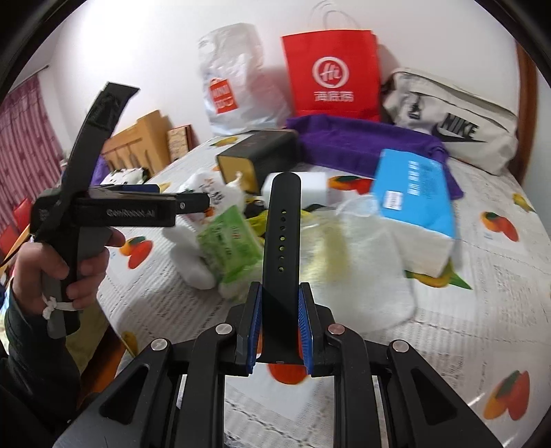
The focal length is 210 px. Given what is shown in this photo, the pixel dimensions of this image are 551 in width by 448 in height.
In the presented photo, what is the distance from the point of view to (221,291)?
171mm

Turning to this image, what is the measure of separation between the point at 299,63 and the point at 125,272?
1.881 ft

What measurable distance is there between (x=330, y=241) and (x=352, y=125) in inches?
16.05

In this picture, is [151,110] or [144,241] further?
[151,110]

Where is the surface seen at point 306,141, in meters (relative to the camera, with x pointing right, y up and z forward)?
(0.046, 0.159, 0.339)

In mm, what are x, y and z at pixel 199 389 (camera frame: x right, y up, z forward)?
(-23, -44, 45)

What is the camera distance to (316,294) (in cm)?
16.0

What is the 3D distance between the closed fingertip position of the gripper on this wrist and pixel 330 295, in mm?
48

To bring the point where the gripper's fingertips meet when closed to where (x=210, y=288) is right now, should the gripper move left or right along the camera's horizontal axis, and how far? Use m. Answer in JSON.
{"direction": "left", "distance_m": 0.069}

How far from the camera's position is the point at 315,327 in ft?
0.255

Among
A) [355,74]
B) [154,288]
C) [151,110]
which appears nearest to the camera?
[154,288]

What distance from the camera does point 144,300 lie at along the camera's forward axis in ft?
0.645

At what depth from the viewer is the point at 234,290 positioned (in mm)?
167

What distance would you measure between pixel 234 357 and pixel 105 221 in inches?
4.62

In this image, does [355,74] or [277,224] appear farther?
[355,74]

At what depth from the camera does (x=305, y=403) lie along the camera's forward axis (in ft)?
0.371

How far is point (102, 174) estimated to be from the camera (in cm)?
127.5

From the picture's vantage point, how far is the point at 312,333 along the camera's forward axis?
0.244 ft

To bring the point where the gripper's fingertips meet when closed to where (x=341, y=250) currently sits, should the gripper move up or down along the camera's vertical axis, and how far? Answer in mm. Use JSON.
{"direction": "up", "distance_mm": 24}

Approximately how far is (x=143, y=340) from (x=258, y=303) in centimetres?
16.1

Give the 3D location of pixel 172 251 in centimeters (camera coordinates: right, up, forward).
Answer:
(-13.0, -2.0, 23.2)

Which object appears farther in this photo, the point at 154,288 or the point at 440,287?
the point at 154,288

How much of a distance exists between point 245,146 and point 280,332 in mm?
274

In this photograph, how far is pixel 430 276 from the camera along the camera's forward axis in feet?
0.540

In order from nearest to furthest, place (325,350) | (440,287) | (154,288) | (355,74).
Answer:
(325,350) < (440,287) < (154,288) < (355,74)

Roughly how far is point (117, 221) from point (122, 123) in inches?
59.28

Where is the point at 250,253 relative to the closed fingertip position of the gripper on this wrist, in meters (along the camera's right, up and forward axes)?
(-0.025, 0.022, 0.038)
